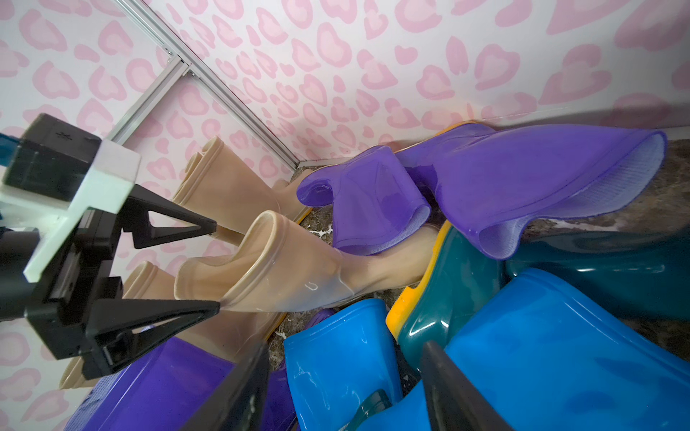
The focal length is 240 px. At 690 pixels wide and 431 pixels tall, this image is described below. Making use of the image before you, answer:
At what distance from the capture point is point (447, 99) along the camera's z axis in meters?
0.419

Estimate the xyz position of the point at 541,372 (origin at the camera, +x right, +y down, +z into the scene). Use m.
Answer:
(0.156, 0.114, 0.188)

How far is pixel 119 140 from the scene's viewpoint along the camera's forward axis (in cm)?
53.2

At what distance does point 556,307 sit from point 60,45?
0.892 m

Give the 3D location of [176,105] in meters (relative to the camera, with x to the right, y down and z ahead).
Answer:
(-0.430, -0.269, 0.625)

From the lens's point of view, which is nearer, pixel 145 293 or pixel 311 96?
pixel 145 293

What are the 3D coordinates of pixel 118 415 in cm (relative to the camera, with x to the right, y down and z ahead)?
(-21.0, 17.4, 22.5)

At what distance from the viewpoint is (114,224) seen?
0.190m

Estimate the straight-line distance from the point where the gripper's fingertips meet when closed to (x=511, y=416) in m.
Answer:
0.172

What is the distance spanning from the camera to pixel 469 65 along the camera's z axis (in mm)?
359

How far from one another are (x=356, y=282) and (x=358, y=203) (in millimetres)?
152

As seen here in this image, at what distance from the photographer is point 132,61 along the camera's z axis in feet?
1.825

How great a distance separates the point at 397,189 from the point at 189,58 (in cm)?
62.7

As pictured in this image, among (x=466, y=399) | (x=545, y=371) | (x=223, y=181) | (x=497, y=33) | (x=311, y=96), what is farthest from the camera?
(x=311, y=96)

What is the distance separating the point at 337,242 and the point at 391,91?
0.286m

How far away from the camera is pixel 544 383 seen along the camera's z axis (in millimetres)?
183

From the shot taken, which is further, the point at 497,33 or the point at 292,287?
the point at 497,33

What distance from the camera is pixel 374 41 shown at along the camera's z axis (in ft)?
1.291

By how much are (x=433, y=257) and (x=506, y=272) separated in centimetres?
8.2

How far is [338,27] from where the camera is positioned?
39.9 cm

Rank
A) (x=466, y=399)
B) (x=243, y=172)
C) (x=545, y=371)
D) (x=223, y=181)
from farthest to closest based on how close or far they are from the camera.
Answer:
(x=243, y=172) → (x=223, y=181) → (x=545, y=371) → (x=466, y=399)

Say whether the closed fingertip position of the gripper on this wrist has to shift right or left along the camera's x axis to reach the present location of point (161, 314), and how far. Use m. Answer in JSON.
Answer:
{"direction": "left", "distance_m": 0.128}

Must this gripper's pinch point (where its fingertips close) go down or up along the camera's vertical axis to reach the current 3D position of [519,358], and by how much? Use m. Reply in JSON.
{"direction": "down", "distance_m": 0.060}

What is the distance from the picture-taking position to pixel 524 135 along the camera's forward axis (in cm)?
26.8

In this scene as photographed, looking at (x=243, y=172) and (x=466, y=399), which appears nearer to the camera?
(x=466, y=399)

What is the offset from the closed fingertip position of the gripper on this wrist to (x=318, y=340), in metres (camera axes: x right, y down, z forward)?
(-0.034, 0.116, 0.252)

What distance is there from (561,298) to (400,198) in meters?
0.198
